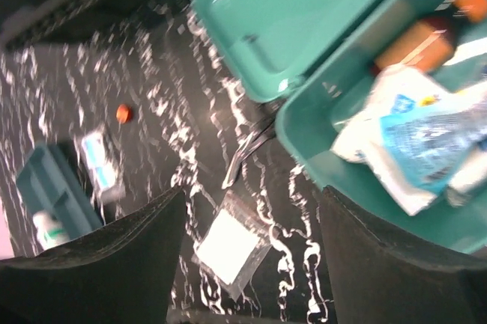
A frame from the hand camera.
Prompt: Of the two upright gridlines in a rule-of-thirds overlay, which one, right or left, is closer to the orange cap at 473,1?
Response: right

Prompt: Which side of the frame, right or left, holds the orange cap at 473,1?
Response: right

